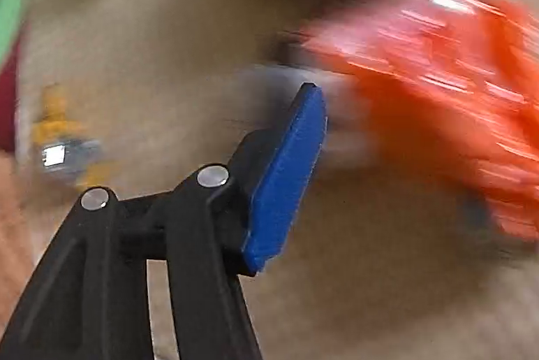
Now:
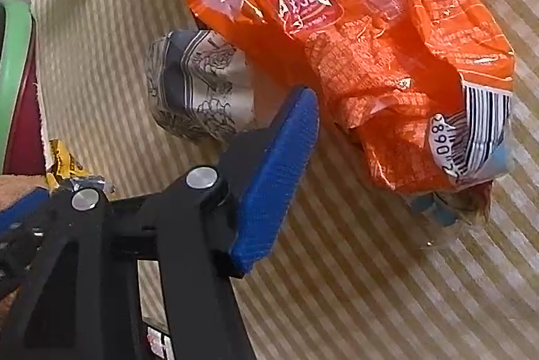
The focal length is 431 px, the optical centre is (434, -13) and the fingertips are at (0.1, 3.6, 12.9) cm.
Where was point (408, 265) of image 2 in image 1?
[424, 312]
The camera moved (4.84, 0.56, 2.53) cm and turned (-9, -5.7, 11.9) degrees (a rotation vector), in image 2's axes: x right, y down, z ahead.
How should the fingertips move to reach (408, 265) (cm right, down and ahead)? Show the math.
Match in image 1: (424, 312)
Lens distortion: too large to triangulate
Depth ≈ 14.2 cm
Right of the camera ≈ -1.0 cm
Down from the camera ≈ 10.8 cm
From the fingertips = (right, down, depth) − fingertips = (-1.0, 10.8, 14.2) − (0.1, 3.6, 12.9) = (-1.1, 7.2, 1.3) cm
Between the fingers? no
